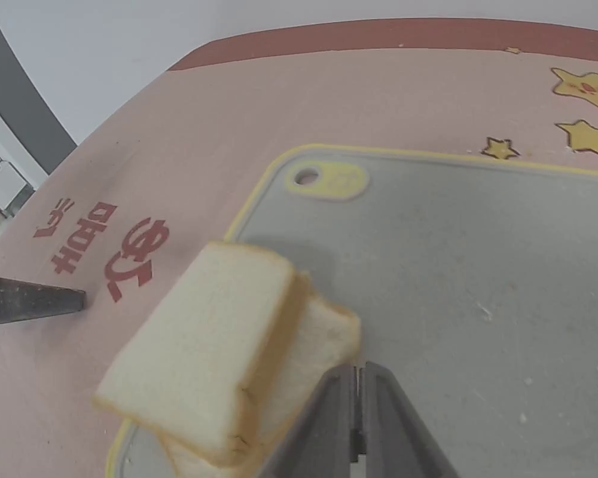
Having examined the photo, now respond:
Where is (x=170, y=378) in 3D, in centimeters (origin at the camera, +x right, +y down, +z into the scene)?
(-3.8, 4.0, 8.6)

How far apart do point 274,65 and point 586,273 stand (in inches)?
12.24

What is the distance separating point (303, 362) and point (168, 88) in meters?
0.365

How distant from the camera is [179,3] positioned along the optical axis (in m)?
0.407

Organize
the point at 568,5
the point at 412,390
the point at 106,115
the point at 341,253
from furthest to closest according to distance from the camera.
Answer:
the point at 106,115, the point at 568,5, the point at 341,253, the point at 412,390

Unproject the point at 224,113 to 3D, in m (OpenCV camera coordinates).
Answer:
(-0.065, -0.104, 0.251)

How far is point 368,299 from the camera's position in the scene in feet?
0.375

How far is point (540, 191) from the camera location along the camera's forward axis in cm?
11.4

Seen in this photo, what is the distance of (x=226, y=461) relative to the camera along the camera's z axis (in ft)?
0.242

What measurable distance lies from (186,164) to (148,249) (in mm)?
73

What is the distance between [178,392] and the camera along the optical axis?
8.3 centimetres

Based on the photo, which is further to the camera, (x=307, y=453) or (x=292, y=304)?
(x=292, y=304)

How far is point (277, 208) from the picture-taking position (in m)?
0.158

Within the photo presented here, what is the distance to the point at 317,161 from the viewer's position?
0.171 metres

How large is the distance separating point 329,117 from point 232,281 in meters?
0.144

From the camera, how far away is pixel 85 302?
6.60 inches

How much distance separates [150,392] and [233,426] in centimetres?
2.8

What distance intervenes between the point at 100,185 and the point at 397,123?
9.49 inches

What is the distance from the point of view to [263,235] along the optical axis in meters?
0.150

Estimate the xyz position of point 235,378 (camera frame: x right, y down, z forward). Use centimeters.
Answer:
(-1.8, 3.7, 8.2)

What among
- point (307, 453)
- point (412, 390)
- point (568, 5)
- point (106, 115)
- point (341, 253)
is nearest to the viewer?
point (307, 453)

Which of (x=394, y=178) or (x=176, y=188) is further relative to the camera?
(x=176, y=188)

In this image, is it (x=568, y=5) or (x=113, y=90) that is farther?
(x=113, y=90)
